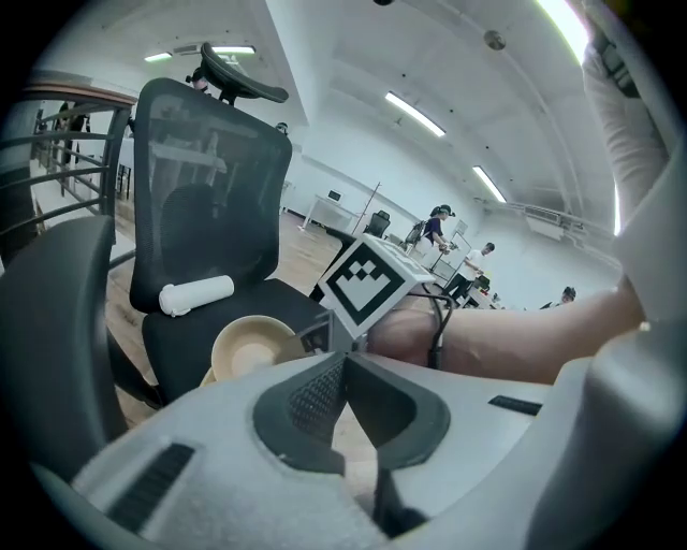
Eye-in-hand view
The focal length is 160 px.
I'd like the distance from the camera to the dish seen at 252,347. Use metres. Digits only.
0.20
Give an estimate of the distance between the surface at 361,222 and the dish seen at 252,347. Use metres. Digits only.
4.37
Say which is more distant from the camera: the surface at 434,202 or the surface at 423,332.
surface at 434,202
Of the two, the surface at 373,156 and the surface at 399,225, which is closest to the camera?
surface at 373,156
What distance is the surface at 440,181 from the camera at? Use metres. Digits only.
3.75
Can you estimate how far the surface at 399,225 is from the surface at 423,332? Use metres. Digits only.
4.72
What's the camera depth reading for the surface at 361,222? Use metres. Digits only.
4.26
